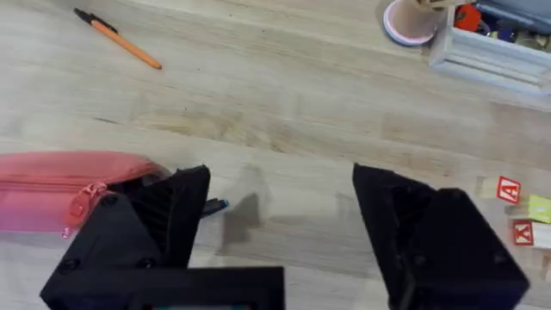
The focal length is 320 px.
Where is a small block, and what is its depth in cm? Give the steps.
Location: (508, 189)
Opposite edges: (497, 186), (519, 193)
Size in the image = √((519 - 497)² + (193 - 186)²) = 23 px
Real size ≈ 2.8 cm
Distance = focal length × real size / size in the image = 320 × 2.8 / 23 = 39.0 cm
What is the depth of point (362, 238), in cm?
39.4
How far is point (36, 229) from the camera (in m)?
0.322
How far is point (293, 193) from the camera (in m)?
0.401
